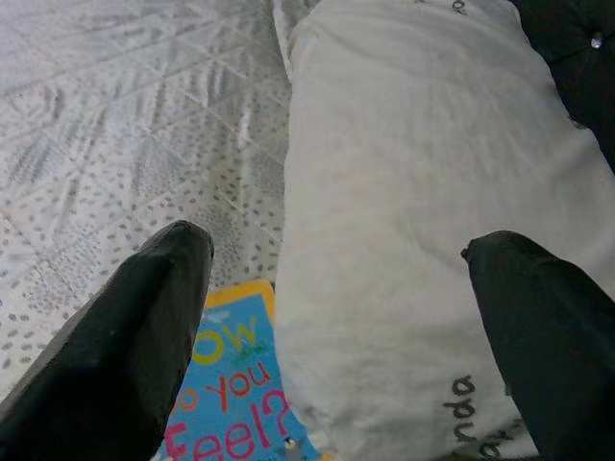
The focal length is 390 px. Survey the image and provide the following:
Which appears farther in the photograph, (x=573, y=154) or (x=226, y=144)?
(x=226, y=144)

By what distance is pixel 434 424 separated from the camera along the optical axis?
0.29 meters

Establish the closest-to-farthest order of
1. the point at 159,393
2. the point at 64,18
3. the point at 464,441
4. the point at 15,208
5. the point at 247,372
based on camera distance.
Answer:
the point at 159,393
the point at 464,441
the point at 247,372
the point at 15,208
the point at 64,18

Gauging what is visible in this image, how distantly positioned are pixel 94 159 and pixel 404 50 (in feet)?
1.37

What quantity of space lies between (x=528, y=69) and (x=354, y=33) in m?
0.21

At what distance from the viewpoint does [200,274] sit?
9.1cm

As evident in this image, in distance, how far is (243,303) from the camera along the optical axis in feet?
1.37

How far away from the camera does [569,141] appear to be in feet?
1.19

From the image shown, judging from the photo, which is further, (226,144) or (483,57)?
(226,144)

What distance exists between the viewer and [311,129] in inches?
16.86

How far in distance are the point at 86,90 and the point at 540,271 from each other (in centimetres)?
69.5

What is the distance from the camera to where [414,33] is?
460mm

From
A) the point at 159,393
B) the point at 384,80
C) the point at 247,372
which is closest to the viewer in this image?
the point at 159,393

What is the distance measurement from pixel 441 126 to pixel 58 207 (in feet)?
1.46

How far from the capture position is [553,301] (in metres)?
0.07

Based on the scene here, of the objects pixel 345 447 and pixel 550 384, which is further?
pixel 345 447

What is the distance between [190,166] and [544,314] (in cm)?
51.7

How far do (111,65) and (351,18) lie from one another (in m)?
0.41

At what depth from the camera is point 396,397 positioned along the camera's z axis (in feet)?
0.95

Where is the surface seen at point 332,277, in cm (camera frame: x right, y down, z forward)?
(2.0, 4.2, 32.4)

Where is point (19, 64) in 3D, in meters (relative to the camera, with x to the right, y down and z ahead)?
(-0.465, -0.260, 0.629)

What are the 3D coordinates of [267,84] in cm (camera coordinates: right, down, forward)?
(-7.0, -24.2, 66.4)

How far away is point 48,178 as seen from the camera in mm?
497
